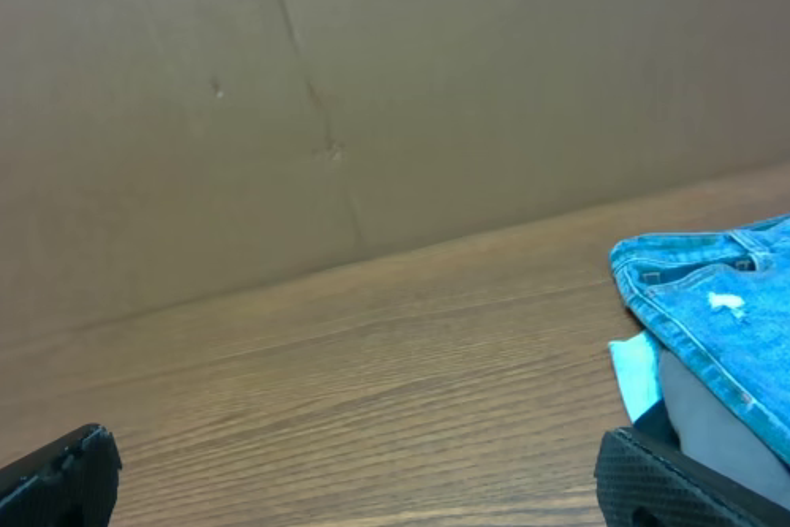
[request] Tell me which way, left or right, the TCP should go for the denim at <746, 296>.
[reply] right
[request] Is the gripper going to be short of the denim at <746, 296> even after moving 280 mm in the direction it points? Reply YES or NO.
[reply] NO
